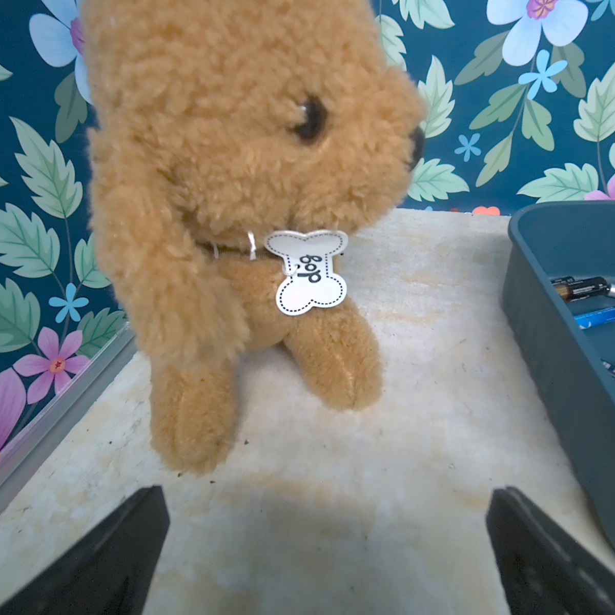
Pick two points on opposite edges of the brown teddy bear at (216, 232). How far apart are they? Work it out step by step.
Physical span ≈ 10.4 cm
Endpoints: (96, 239), (372, 224)
Span in the image = √((372 − 96)² + (239 − 224)²) = 276 px
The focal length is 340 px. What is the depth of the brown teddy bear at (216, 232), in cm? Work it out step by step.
Depth = focal length × physical span / span in the image = 340 × 10.4 / 276 = 12.8 cm
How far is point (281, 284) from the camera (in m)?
0.187
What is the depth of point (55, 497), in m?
0.198
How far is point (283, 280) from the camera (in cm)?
18.7
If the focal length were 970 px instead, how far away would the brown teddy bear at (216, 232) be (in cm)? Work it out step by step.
Depth = focal length × physical span / span in the image = 970 × 10.4 / 276 = 36.6 cm
